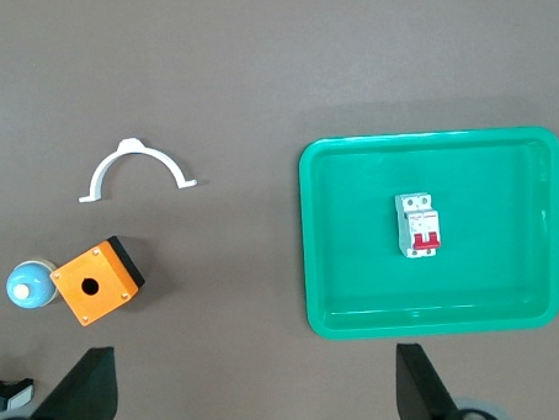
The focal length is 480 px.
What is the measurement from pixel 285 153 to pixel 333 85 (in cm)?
10.7

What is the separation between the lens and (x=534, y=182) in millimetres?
613

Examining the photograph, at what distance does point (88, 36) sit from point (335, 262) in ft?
1.433

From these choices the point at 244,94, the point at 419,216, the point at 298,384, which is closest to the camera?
the point at 419,216

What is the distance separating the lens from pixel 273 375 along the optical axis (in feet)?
2.210

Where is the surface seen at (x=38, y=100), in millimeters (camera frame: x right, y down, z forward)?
(-313, -143, 615)

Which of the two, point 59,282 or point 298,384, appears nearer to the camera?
point 59,282

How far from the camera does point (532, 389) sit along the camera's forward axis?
0.671m

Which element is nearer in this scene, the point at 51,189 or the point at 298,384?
the point at 51,189

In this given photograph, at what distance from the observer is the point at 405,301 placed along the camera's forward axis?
650 mm

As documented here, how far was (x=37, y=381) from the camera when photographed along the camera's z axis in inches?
26.80

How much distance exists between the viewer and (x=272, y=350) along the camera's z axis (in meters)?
0.667

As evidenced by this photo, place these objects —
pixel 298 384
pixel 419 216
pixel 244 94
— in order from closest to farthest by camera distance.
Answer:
1. pixel 419 216
2. pixel 244 94
3. pixel 298 384

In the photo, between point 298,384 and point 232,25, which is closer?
point 232,25

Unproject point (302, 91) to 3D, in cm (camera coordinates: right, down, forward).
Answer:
(3.0, -15.3, 60.7)

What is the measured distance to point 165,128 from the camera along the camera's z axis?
24.33 inches

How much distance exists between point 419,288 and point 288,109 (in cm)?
29.8

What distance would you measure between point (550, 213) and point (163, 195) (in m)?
0.503

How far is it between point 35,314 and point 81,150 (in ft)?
0.776

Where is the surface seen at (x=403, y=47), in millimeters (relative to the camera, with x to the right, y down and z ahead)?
(159, -208, 595)

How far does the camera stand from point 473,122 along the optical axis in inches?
24.01

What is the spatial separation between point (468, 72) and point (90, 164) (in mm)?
507

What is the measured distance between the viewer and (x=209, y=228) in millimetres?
640
